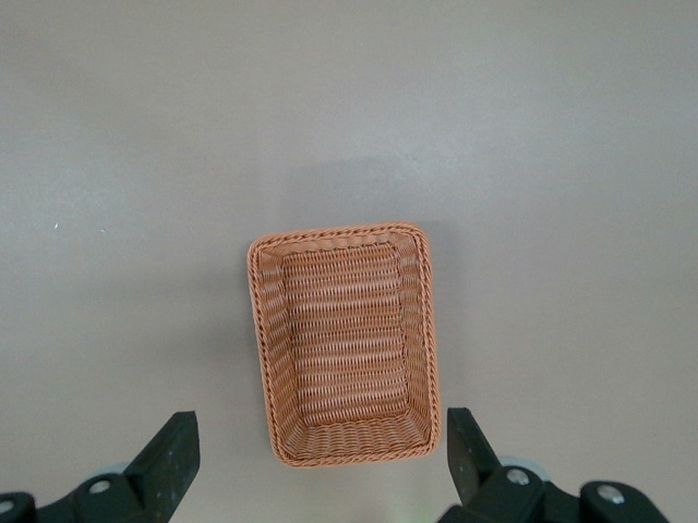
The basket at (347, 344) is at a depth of sixty-four centimetres.
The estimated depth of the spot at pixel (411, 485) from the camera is sixty-seven centimetres.
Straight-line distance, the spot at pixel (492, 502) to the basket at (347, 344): fifty-five centimetres.
